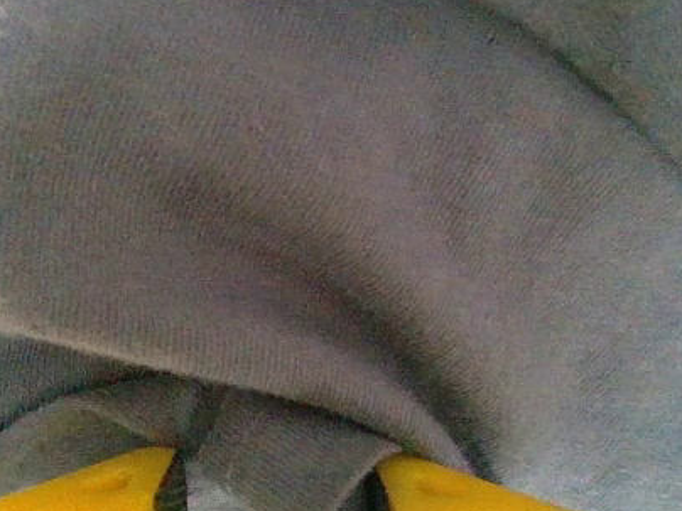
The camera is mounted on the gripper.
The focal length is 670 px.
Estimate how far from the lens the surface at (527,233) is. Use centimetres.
around 9.0 cm

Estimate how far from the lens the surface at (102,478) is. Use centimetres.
around 7.8 cm

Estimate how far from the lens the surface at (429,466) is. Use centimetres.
around 8.6 cm

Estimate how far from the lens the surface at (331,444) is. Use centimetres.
around 8.1 cm

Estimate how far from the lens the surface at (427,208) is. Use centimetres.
around 8.5 cm

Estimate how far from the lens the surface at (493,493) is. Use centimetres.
around 7.9 cm

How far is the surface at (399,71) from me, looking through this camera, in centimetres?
around 7.8 cm

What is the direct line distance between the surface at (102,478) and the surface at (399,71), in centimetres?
around 6.0 cm

